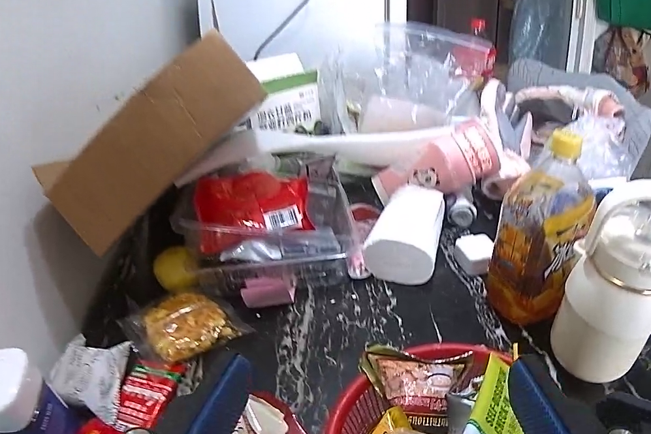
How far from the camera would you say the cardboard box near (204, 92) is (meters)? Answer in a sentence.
The distance from the camera to the cardboard box near (204, 92) is 0.320 m.
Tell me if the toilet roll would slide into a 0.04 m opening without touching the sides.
nope
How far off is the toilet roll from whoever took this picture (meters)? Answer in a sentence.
The depth of the toilet roll is 0.435 m.
